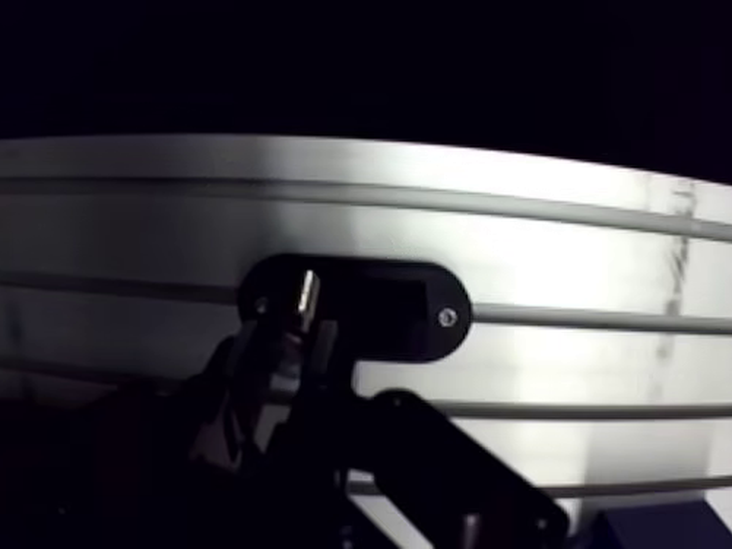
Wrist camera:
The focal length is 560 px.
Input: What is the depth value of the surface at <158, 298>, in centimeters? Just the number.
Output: 25.8
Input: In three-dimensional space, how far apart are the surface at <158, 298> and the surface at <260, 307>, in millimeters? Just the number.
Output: 55
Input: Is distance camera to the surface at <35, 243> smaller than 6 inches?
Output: nope
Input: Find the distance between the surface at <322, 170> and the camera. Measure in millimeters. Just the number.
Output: 240
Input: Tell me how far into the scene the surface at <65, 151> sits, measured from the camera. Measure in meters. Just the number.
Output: 0.241
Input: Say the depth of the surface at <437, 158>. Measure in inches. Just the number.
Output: 9.3
